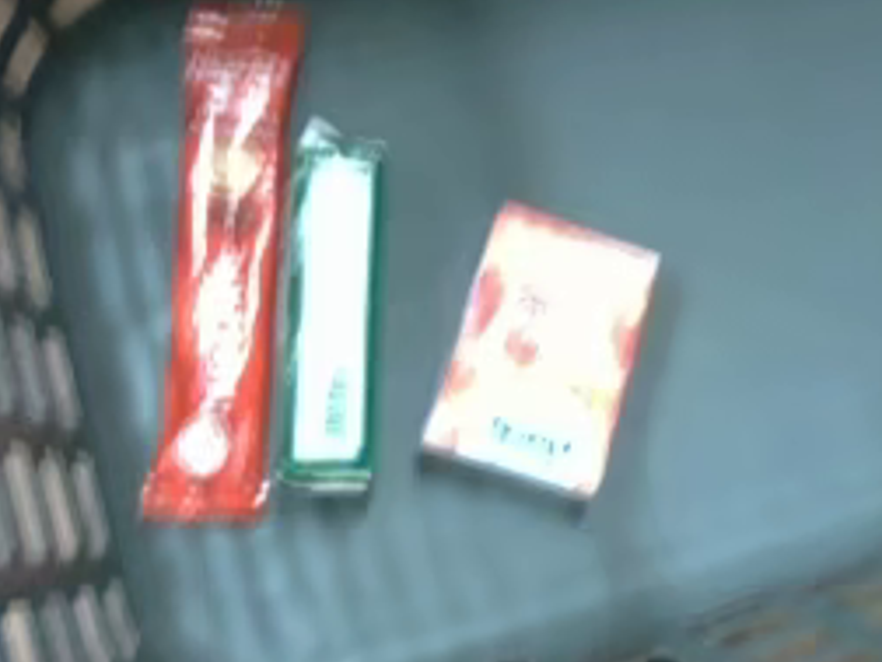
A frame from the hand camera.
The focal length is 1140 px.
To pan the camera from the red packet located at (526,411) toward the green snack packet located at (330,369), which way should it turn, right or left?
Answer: left
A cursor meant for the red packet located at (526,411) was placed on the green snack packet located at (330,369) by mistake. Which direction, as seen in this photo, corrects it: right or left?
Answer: right
